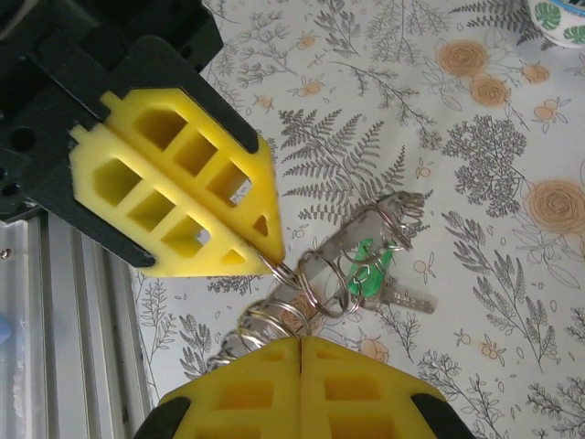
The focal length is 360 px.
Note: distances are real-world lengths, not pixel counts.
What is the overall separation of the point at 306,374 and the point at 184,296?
21.2 cm

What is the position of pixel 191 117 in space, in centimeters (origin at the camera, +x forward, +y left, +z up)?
(9.4, 2.7, 2.7)

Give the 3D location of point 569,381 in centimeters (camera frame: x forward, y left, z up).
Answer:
(20.2, -15.7, -9.3)

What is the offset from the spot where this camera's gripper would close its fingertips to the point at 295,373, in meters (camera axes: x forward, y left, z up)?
(-0.022, 0.001, 0.005)

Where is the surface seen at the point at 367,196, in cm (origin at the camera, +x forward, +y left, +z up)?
(26.8, -5.5, 1.7)

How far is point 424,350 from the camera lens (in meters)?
0.222

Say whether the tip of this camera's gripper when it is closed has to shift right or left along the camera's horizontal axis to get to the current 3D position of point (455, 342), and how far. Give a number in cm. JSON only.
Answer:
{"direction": "right", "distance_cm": 9.9}

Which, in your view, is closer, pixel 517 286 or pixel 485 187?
pixel 517 286

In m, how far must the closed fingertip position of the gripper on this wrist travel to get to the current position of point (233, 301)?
0.170

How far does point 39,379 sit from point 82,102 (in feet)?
0.857

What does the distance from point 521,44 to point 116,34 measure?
1.082 feet

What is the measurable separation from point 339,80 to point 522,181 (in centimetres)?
16.8

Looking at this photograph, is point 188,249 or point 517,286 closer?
point 188,249

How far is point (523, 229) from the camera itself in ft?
0.785

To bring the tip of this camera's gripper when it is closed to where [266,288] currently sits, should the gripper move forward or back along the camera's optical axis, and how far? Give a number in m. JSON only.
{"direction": "forward", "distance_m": 0.162}

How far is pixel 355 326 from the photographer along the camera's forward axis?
0.769ft

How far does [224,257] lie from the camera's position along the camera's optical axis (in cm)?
10.4

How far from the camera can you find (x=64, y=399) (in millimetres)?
250

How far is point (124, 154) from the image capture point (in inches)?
3.56

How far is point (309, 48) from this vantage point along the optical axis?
33.7 centimetres

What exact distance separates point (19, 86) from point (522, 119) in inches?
12.06

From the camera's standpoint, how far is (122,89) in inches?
3.50

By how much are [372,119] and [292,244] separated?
12.4cm

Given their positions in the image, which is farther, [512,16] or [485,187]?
[512,16]

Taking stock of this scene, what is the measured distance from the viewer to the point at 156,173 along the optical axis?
9.3cm

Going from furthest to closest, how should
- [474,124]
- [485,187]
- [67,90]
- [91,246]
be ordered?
1. [91,246]
2. [474,124]
3. [485,187]
4. [67,90]

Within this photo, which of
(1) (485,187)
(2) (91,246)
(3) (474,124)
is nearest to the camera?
(1) (485,187)
